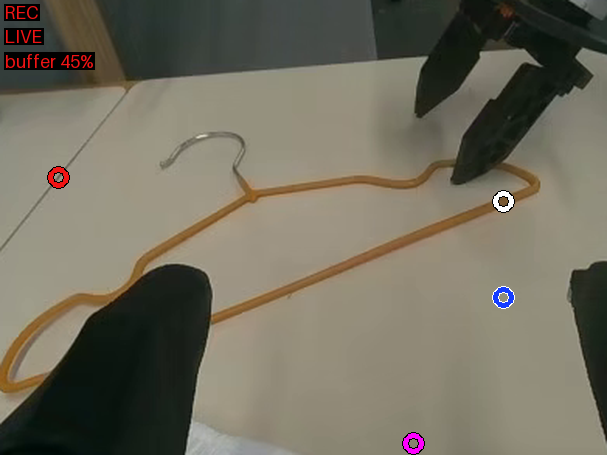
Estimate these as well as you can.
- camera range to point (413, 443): 20.8 centimetres
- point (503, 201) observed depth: 30.7 centimetres
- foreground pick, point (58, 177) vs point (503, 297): point (503, 297)
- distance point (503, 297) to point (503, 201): 6.7 centimetres
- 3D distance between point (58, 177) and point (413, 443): 32.0 centimetres
